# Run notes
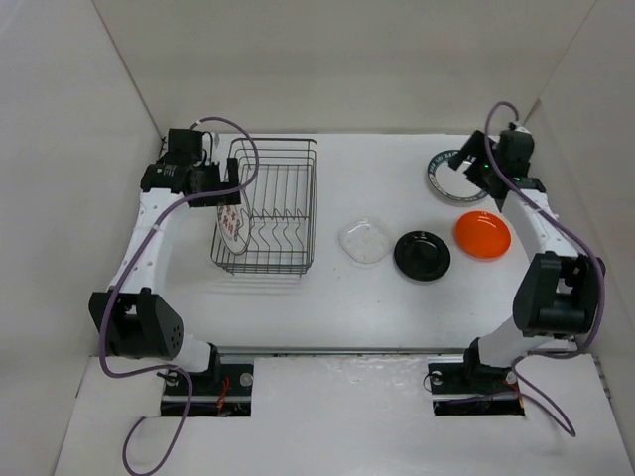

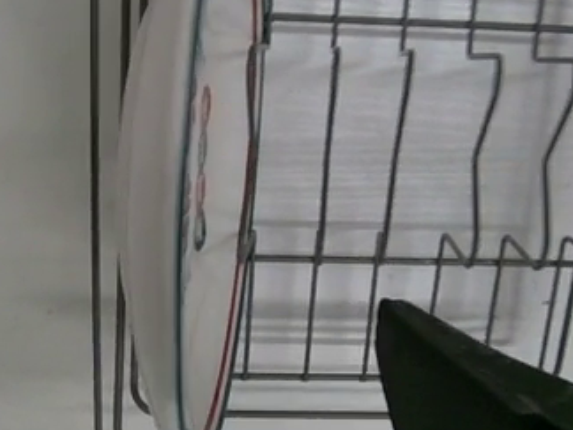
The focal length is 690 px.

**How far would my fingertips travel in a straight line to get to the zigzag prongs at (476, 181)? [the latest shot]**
24.6 cm

